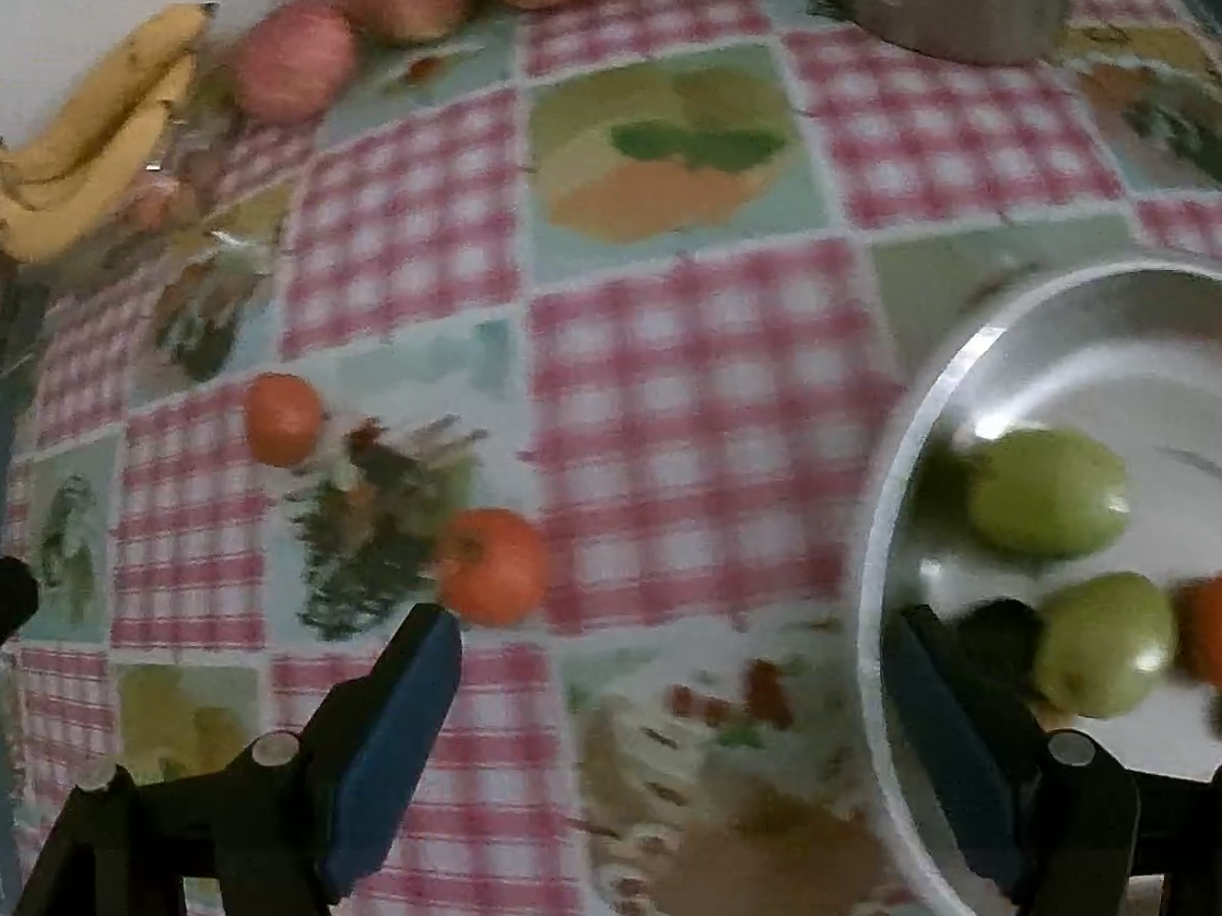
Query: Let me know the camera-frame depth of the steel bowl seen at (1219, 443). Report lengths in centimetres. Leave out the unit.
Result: 17.9
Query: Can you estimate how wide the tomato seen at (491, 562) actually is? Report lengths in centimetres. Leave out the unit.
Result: 3.3
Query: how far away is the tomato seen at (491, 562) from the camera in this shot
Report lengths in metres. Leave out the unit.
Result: 0.185
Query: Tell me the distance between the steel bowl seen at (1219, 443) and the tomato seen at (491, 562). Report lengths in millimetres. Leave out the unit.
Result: 248
